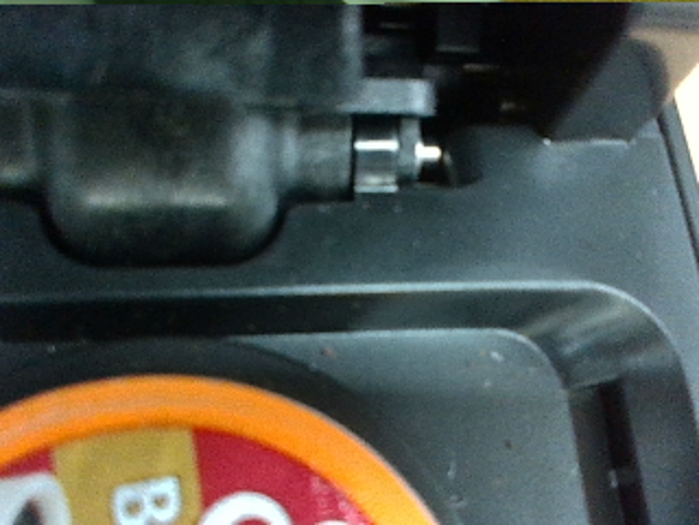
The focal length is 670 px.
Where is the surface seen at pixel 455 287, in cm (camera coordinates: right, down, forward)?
(1.0, 0.3, 6.9)

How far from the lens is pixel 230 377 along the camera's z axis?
0.060 metres

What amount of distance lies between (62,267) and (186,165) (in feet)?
0.051

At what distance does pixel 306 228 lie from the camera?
0.069 m

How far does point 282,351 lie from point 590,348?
1.34 inches

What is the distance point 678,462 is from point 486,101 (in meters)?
0.047

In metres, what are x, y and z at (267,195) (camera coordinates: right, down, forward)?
(-0.009, -0.007, 0.067)

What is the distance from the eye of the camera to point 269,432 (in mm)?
51

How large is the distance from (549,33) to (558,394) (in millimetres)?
40

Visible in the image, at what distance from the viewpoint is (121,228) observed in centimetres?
6.3

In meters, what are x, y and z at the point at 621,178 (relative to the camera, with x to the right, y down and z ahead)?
(0.029, -0.009, 0.076)

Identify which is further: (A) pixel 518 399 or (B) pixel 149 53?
(A) pixel 518 399

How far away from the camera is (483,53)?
85 millimetres

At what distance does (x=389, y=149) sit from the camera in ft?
0.234

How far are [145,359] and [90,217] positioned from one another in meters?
0.014

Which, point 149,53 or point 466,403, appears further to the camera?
point 466,403

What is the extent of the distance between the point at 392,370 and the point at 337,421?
0.015m

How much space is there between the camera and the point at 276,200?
0.068m

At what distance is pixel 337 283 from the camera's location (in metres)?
0.067

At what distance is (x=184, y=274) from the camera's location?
0.065 meters
